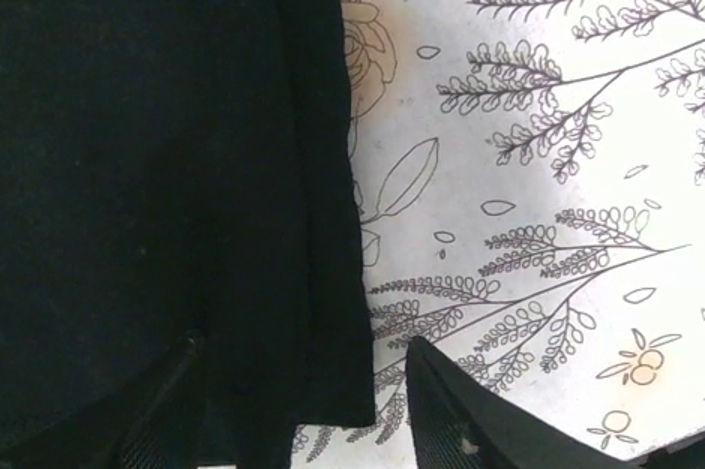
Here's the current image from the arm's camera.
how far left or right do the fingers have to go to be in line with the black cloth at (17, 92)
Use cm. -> 6.6cm to the left
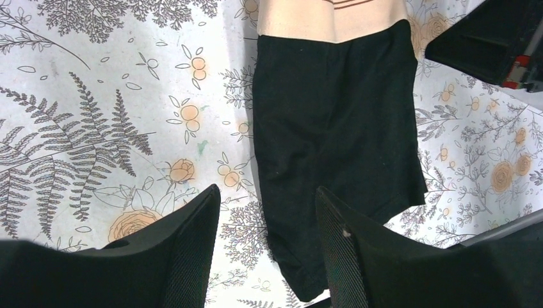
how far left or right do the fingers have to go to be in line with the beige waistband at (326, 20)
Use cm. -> 4.0cm to the right
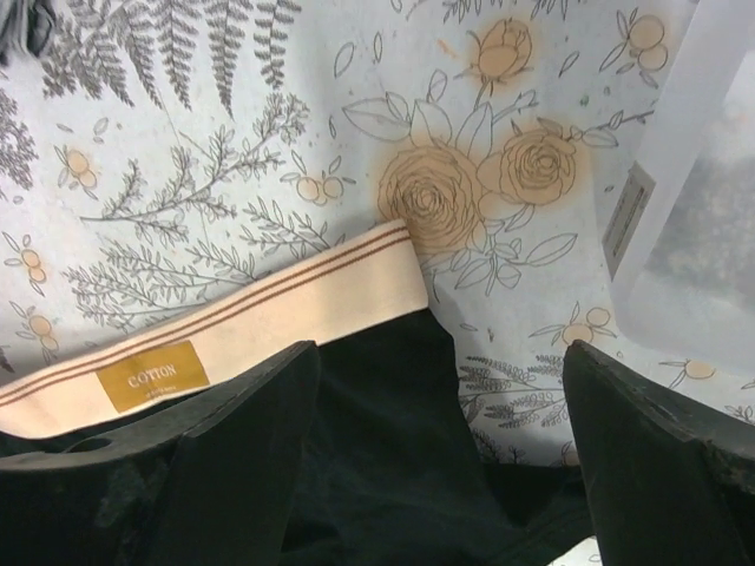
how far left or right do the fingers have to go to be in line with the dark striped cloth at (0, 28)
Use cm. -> 15.9cm to the left
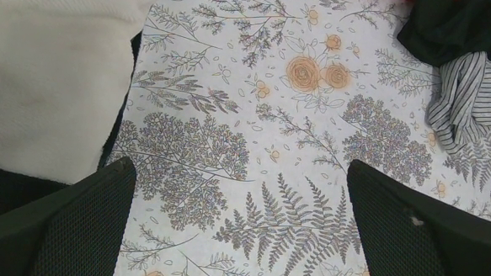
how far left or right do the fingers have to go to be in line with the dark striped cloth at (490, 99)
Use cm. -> 29.1cm to the right
